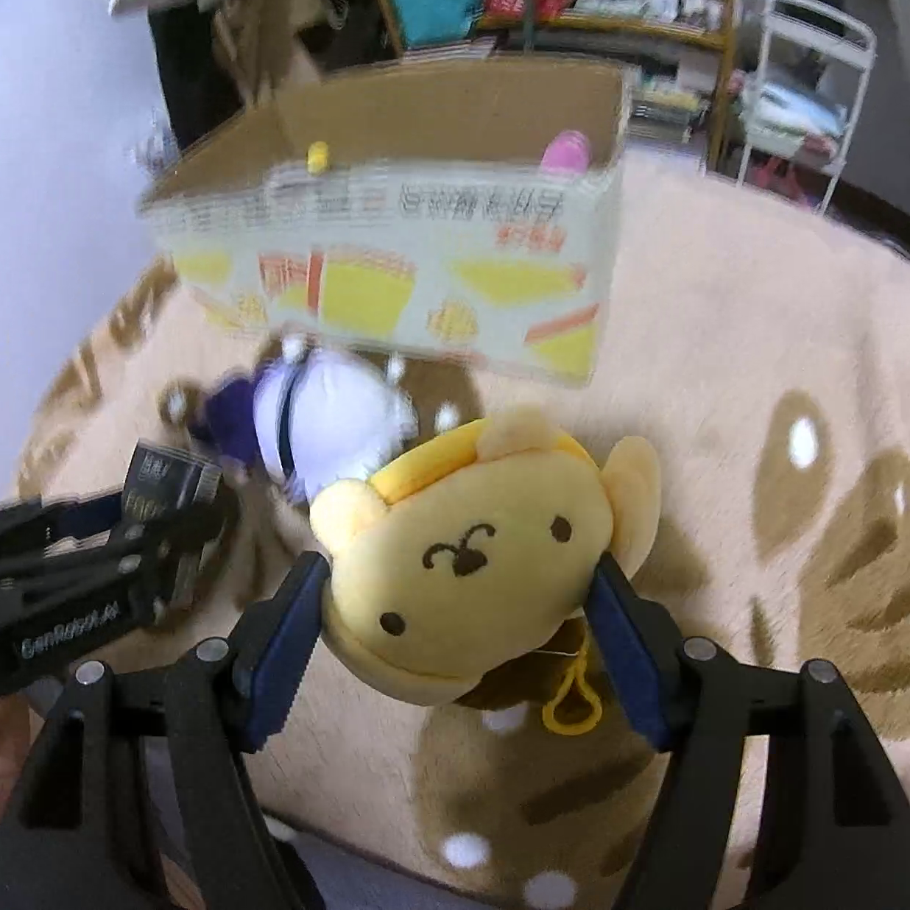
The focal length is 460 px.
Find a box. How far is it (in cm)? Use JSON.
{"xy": [435, 240], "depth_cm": 15.7}
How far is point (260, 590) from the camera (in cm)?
20.4
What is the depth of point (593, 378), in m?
0.219
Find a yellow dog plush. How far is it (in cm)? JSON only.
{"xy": [464, 552], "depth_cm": 9.7}
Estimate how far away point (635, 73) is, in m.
0.648
